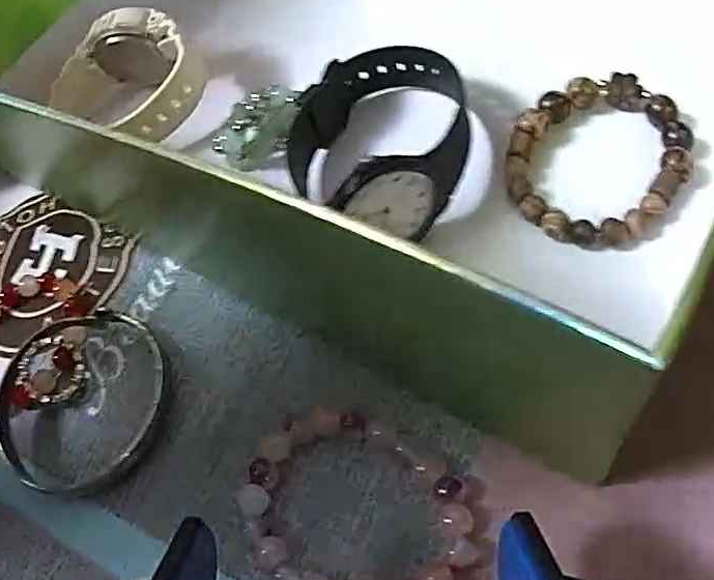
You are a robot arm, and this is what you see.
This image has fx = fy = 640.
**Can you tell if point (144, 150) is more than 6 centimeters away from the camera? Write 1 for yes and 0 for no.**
1

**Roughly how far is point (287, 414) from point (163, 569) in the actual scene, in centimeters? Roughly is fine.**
Approximately 7 centimeters.

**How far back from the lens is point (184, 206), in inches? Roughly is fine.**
Approximately 6 inches.

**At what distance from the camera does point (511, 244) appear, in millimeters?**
Approximately 175 millimeters.

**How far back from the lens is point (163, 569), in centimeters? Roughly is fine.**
Approximately 9 centimeters.

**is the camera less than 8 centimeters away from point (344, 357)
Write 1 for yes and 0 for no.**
0

